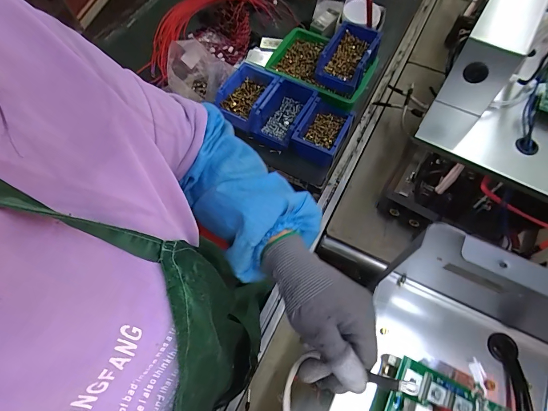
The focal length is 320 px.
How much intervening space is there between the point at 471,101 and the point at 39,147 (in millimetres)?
520

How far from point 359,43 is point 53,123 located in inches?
30.56

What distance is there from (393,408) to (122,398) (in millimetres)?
232

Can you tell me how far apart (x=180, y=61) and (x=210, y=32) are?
167 mm

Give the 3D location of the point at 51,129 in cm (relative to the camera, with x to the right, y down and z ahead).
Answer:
(-12.1, -4.2, 17.8)

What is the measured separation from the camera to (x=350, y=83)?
73.0 centimetres

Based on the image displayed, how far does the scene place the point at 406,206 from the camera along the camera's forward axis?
2.057 feet

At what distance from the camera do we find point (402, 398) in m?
0.288

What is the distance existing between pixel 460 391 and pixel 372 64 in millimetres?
754

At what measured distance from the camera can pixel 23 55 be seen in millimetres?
170

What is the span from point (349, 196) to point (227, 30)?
60.0 centimetres

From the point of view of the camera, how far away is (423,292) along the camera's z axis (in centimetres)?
36.0

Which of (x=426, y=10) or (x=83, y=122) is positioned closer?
(x=83, y=122)

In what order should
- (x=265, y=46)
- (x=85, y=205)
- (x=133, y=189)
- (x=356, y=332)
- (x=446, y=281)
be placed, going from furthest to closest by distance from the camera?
(x=265, y=46) > (x=446, y=281) > (x=356, y=332) > (x=133, y=189) > (x=85, y=205)

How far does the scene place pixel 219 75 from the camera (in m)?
0.786

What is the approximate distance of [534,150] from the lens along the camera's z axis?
434 mm

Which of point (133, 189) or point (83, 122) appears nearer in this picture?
point (83, 122)

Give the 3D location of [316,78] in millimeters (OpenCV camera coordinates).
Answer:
(105, -311, 768)

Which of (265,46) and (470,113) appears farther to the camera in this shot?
(265,46)

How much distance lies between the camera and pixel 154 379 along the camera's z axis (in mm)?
217

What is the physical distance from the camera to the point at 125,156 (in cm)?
20.9

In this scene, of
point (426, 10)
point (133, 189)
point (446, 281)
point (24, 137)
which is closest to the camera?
point (24, 137)

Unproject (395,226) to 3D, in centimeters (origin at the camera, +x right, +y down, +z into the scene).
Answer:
(27.6, 4.8, 70.7)
